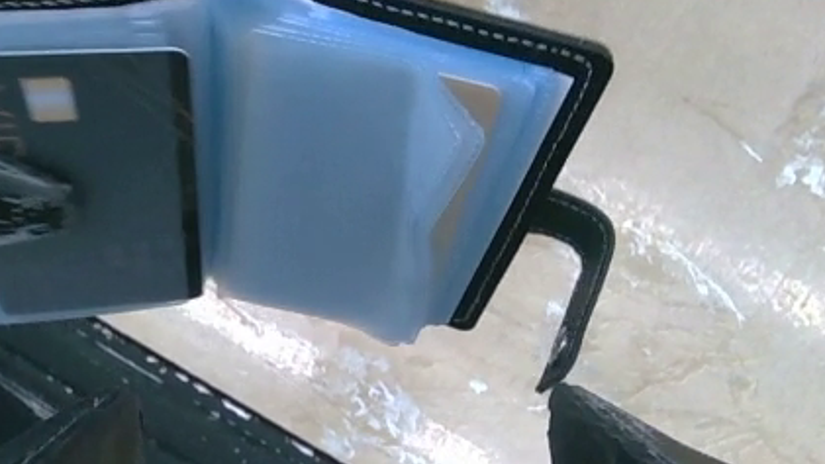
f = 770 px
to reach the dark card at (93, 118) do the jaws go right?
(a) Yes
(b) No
b
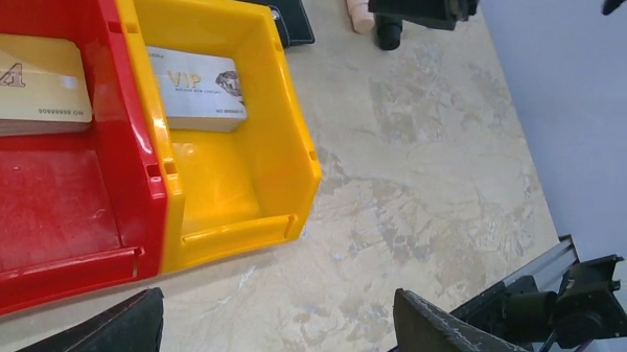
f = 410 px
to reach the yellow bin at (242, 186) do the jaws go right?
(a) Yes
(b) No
b
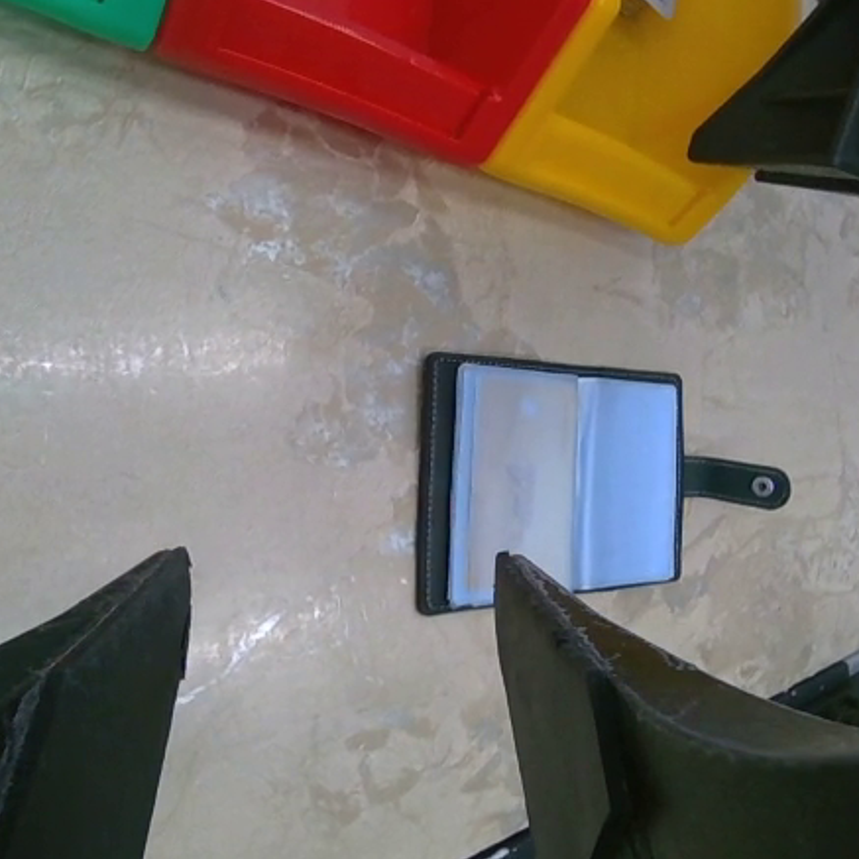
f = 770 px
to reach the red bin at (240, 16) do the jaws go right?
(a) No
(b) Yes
a
